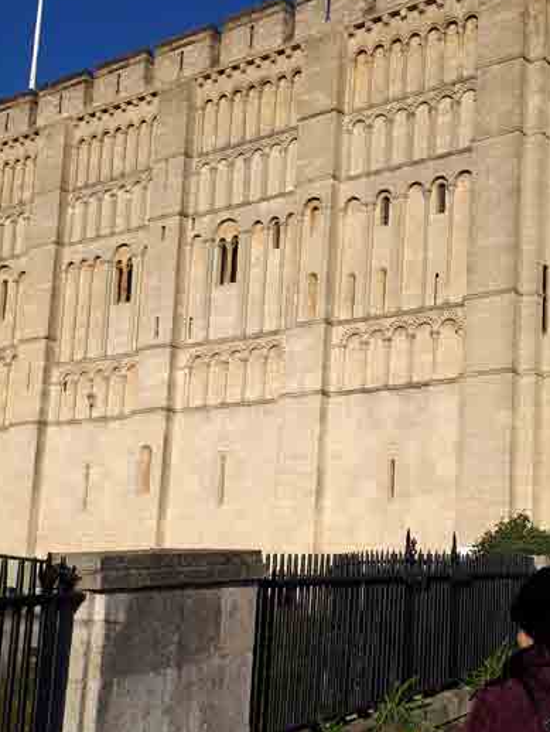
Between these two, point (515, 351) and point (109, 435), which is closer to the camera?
point (515, 351)

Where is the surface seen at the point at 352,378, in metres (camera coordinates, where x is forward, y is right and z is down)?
(33.08, 2.39, 0.38)

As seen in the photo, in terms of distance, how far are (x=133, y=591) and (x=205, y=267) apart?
32.7 meters

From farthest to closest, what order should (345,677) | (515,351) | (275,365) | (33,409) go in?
1. (33,409)
2. (275,365)
3. (515,351)
4. (345,677)

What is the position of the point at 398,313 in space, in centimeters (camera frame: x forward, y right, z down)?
(3249, 371, -158)

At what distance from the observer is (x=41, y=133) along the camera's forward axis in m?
45.4

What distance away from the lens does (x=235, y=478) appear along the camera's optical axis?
3514 centimetres

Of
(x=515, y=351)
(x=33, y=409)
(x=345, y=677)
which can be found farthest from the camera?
(x=33, y=409)

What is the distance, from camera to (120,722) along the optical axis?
5898 millimetres

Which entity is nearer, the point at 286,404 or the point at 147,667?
the point at 147,667

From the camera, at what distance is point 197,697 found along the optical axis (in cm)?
663

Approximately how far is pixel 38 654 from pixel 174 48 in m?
38.4

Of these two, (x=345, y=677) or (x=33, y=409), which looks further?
(x=33, y=409)

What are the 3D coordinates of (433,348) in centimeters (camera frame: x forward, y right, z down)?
(3143, 463, -50)

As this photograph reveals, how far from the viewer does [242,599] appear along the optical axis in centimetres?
716

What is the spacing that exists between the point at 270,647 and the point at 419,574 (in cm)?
320

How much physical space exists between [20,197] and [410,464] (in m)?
23.2

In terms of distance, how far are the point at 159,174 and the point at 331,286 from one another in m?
9.61

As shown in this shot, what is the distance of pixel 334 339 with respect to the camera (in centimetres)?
3371

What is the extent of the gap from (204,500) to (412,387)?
338 inches

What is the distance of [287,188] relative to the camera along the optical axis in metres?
36.7

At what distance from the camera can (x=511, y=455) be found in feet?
91.9

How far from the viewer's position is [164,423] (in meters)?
37.2
